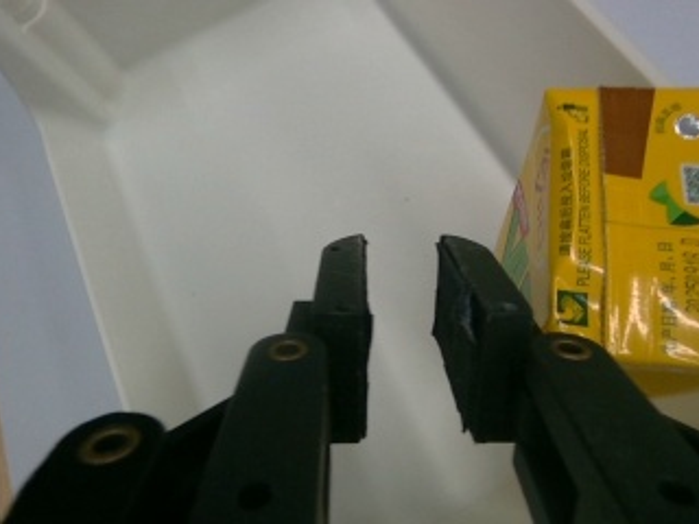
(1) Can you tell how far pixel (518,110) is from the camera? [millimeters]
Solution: 199
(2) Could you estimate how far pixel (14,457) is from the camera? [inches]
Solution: 8.5
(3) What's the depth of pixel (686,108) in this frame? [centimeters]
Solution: 9.9
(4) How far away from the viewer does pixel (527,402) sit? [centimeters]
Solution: 7.2
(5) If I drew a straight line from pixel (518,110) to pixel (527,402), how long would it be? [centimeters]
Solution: 16.0
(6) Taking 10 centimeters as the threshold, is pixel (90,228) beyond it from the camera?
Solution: Yep
